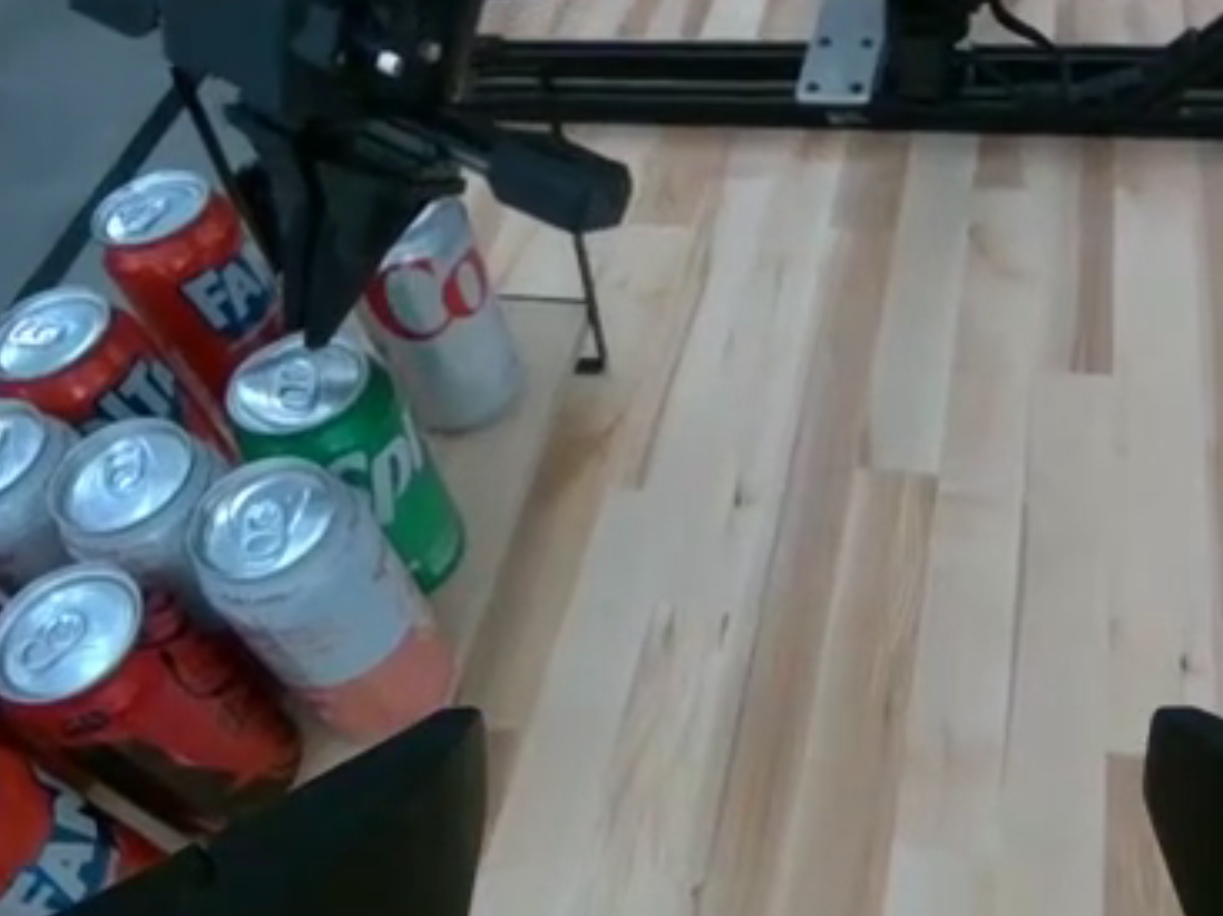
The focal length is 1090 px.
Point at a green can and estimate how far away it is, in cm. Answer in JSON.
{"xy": [319, 409], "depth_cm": 40.9}
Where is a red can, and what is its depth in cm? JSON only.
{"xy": [185, 262], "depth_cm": 49.0}
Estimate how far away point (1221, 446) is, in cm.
55.9
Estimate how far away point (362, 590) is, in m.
0.39
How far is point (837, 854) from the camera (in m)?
0.46
